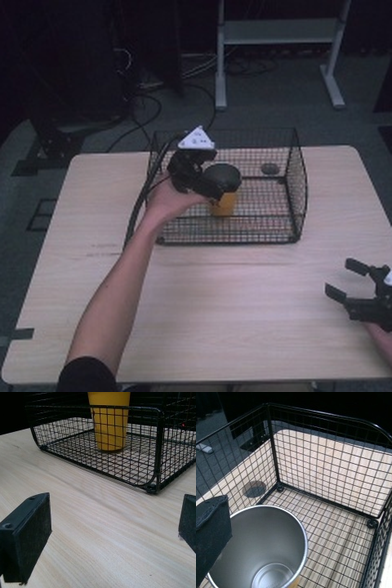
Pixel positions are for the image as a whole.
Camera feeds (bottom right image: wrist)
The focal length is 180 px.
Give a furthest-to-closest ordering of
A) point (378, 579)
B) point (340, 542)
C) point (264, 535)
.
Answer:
1. point (340, 542)
2. point (264, 535)
3. point (378, 579)

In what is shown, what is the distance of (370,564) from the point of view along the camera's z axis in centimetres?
23.7

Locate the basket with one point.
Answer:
(335, 420)

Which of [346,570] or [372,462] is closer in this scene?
[346,570]

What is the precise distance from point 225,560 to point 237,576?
44 millimetres

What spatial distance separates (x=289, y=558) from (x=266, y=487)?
0.565ft

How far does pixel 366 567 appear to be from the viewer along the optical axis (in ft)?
0.789

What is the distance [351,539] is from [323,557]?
0.180 ft

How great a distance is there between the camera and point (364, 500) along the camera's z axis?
0.333 meters

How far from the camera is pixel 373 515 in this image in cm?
31.0

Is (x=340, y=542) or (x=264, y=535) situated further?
(x=340, y=542)

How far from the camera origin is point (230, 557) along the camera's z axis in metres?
0.196

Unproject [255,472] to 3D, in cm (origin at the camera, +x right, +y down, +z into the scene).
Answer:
(-8.6, -4.0, 40.6)

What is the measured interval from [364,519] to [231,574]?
0.221 m

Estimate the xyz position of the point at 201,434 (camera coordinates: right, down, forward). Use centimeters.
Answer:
(-100.0, -59.6, 191.8)

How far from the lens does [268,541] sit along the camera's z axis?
0.221m

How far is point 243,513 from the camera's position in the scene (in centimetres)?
17.7

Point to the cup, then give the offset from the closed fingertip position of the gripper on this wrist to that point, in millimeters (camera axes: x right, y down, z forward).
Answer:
[262, 547], offset (-51, 66, 114)

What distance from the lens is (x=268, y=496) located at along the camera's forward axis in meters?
0.350
